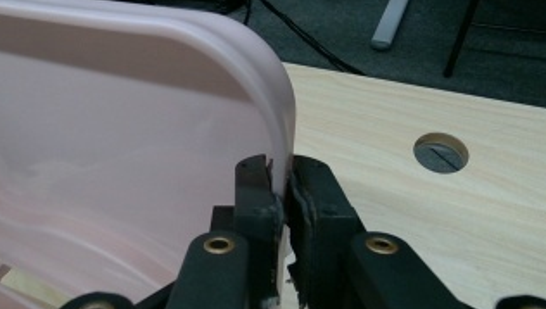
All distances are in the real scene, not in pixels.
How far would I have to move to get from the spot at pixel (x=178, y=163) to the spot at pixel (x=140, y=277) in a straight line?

0.085 m

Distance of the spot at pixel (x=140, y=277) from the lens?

0.193 m

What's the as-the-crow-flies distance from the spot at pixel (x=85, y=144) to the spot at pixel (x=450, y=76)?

1.333 m

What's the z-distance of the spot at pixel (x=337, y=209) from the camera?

0.077 m

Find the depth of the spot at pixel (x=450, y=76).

1.290 m

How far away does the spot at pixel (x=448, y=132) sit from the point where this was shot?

0.390 m

